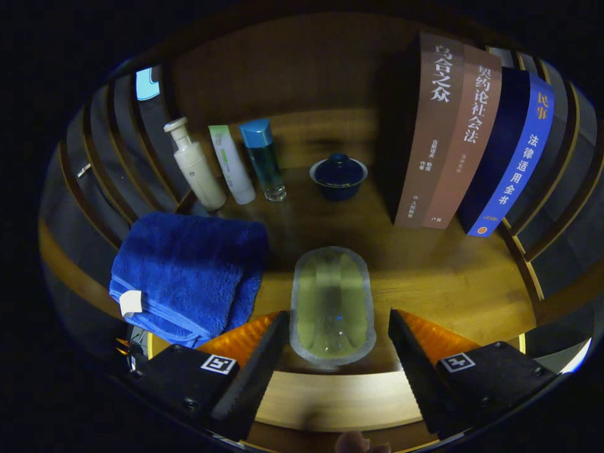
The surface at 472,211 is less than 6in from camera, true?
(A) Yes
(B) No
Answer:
B
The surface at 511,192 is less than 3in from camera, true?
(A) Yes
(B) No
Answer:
B
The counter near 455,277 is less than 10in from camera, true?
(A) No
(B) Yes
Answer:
B
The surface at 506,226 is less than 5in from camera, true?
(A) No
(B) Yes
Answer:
A
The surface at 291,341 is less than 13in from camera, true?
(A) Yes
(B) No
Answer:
A
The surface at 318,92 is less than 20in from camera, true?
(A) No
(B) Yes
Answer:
B
